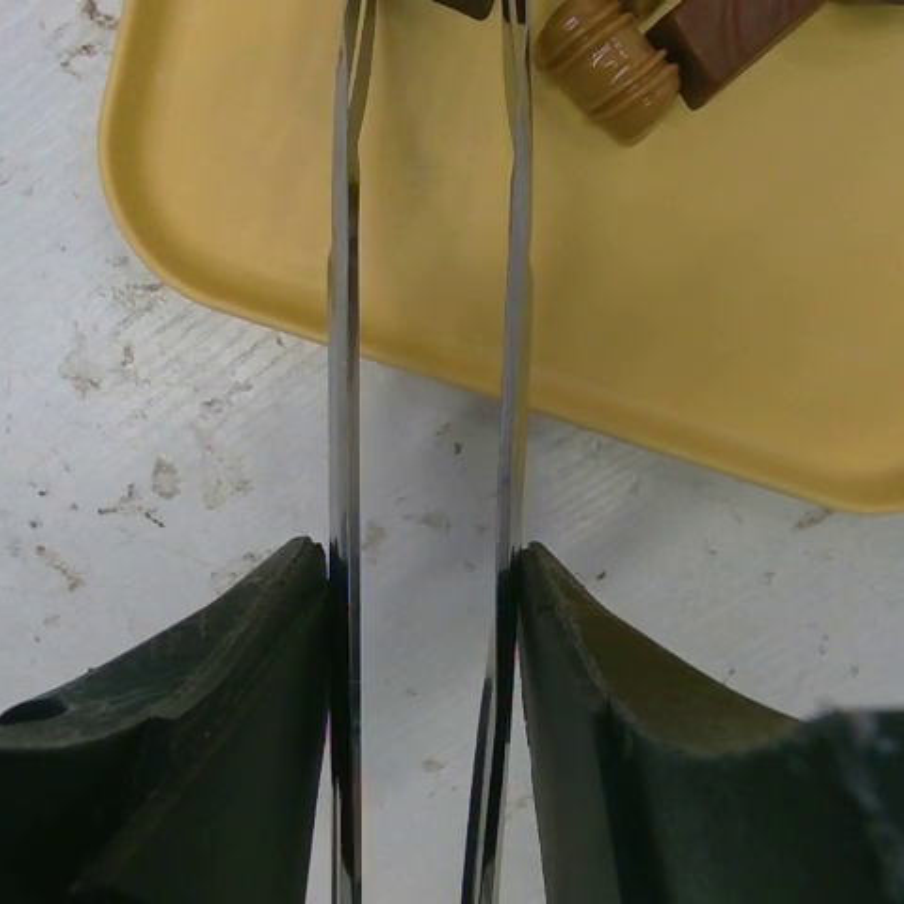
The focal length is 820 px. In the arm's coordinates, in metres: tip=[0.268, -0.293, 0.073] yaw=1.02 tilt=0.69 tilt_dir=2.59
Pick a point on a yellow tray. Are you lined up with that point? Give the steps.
Yellow tray: pixel (814, 264)
Going straight down, the gripper lands at: (430, 483)
Gap right in the picture ≈ 0.091 m
Gap up in the picture ≈ 0.055 m
Picture right, in the arm's axes = (cos(yaw), sin(yaw)) = (cos(1.02), sin(1.02)) = (0.523, 0.852)
Picture up, in the arm's axes = (-sin(yaw), cos(yaw)) = (-0.852, 0.523)
Move = gap right × picture right + gap up × picture up = 0.091 × (0.523, 0.852) + 0.055 × (-0.852, 0.523) = (0.001, 0.106) m
New position = tip + move = (0.268, -0.293) + (0.001, 0.106) = (0.269, -0.187) m
Distance to move = √(0.001² + 0.106²) = 0.106 m
Lined up (within 0.02 m)? 0.106 ≥ 0.02, so no
